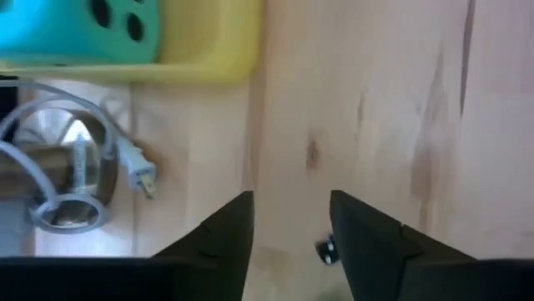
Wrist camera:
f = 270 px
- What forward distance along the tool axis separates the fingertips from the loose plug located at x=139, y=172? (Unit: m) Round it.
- Close to 0.08 metres.
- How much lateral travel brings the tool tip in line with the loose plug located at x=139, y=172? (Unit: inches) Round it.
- About 4 inches to the left, I think.
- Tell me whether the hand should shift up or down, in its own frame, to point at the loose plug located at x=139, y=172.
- Shift down.
